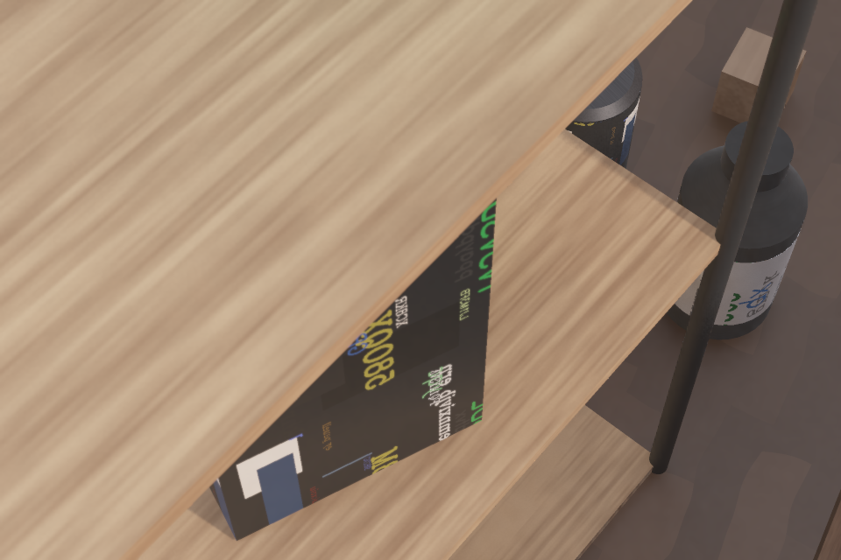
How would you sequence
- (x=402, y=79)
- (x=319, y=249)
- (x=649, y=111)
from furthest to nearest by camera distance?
(x=649, y=111) → (x=402, y=79) → (x=319, y=249)

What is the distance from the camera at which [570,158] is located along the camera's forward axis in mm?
578

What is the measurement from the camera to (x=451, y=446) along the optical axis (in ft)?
1.70

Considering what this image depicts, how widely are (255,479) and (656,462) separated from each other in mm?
300

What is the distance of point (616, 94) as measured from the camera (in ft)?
2.23

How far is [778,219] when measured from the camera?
2.270ft

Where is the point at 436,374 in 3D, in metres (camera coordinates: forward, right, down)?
(0.474, 0.005, 0.029)

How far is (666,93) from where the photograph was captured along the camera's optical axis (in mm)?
849

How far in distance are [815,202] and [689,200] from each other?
136mm

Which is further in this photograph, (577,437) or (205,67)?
(577,437)

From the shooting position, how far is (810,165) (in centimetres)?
82.3

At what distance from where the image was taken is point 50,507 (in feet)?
0.97

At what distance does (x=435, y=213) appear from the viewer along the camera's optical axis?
0.33 meters

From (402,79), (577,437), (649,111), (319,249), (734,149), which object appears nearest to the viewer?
(319,249)

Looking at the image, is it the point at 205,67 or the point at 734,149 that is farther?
the point at 734,149

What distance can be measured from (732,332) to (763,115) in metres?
0.29

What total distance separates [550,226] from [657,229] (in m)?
0.04

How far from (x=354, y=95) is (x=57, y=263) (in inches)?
2.99

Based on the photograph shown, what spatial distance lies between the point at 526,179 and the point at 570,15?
0.22 m

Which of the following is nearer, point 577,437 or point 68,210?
point 68,210

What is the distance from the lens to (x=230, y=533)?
502 millimetres

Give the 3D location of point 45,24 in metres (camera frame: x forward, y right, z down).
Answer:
(0.358, -0.088, -0.060)

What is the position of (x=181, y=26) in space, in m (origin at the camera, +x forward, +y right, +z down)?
(0.358, -0.056, -0.059)
